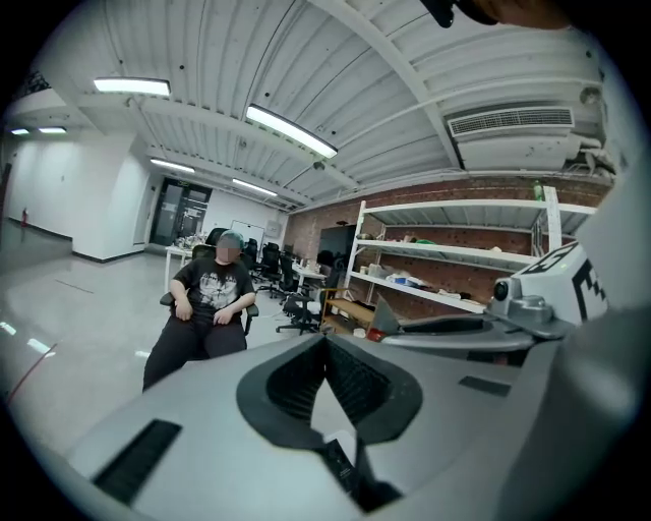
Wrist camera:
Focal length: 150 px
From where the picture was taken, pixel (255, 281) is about 4.13 m away.
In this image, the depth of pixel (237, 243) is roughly 1.13 m.
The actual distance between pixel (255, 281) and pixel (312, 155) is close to 3.46 m.
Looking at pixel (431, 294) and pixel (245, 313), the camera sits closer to pixel (431, 294).
